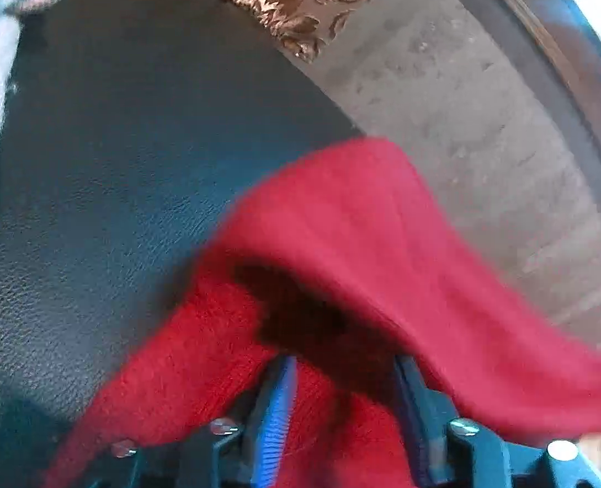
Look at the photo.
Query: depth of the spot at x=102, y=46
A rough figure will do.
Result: 0.18 meters.
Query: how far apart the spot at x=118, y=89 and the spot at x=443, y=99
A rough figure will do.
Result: Straight line: 0.51 meters.
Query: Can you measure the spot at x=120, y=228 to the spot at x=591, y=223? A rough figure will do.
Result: ~0.74 meters
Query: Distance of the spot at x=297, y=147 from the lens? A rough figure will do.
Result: 0.27 meters or so.
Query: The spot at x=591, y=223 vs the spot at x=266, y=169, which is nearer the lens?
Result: The spot at x=266, y=169 is nearer.
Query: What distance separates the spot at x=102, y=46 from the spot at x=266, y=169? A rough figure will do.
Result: roughly 0.16 meters
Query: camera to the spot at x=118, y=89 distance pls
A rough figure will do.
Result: It's roughly 0.17 meters from the lens.
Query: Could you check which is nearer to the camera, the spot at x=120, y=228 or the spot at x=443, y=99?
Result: I'd say the spot at x=120, y=228.
